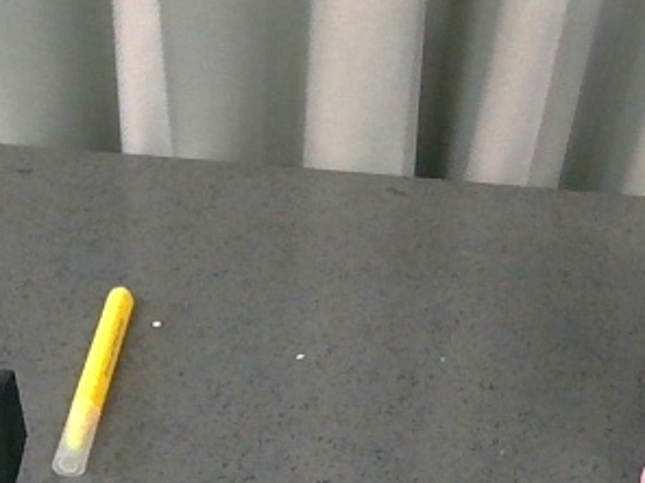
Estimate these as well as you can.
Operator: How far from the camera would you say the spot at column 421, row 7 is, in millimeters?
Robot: About 604 mm.
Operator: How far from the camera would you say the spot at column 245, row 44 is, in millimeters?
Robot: About 644 mm.
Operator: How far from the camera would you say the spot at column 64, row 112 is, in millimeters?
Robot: About 689 mm.
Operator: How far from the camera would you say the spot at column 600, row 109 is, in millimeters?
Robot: About 681 mm.
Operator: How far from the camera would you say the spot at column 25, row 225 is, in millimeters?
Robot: About 587 mm.
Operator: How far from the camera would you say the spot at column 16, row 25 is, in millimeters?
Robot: About 630 mm.
